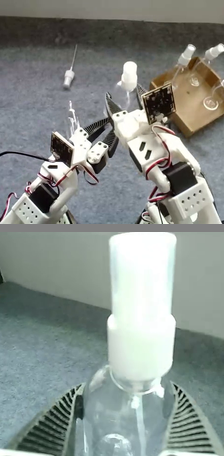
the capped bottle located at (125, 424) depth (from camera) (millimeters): 100
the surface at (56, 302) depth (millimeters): 609
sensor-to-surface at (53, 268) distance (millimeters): 587
